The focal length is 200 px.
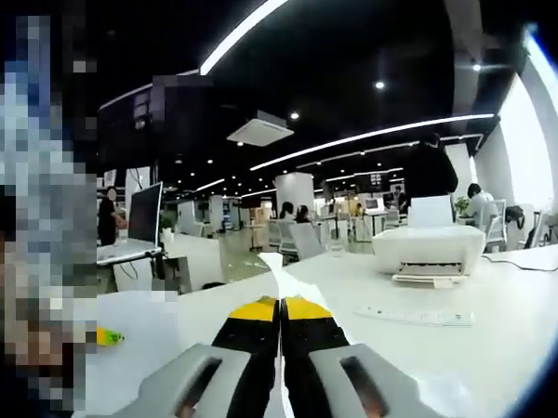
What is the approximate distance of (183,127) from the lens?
646mm

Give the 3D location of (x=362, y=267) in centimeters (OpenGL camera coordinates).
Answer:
(35.6, -24.9, -76.0)

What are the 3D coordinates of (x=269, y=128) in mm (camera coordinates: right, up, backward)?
(-170, 1398, -3198)

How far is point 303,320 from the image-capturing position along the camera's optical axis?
0.273ft

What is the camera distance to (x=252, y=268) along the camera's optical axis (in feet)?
11.775

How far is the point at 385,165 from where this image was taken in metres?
5.247

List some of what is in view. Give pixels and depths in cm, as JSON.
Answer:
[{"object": "printer", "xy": [432, 252], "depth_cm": 49.9}]

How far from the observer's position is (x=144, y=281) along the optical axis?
133.5cm

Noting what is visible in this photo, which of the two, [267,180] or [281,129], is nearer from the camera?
[281,129]

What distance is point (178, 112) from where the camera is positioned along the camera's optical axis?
627 mm

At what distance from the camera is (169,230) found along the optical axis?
2664 millimetres

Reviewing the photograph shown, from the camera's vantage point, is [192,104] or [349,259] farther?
[349,259]

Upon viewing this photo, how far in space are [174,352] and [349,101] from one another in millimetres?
3672

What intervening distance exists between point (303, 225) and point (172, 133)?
4.735 ft

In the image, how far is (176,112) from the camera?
2.056 ft

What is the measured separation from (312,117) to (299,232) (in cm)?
271.3

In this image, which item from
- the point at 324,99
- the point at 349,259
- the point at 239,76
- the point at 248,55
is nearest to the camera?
the point at 349,259

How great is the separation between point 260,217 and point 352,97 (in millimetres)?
3747
